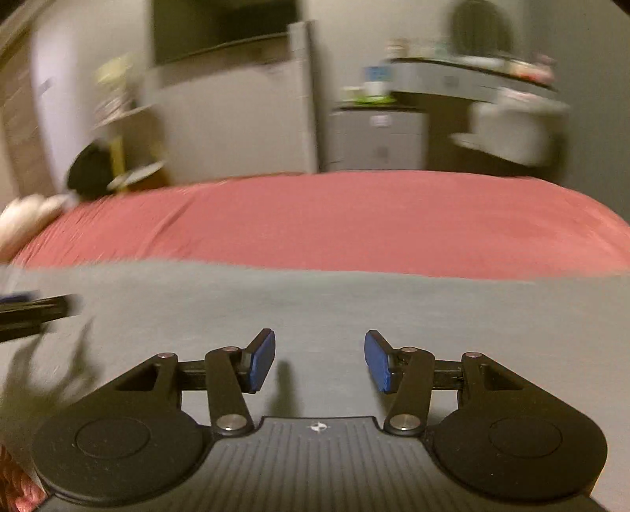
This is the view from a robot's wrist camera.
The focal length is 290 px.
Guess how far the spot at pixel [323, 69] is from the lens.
129.8 cm.
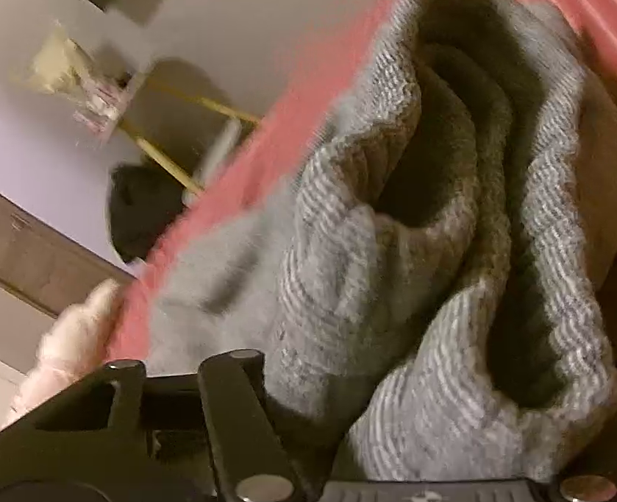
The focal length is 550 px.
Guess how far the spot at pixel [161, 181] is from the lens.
213.1 cm.
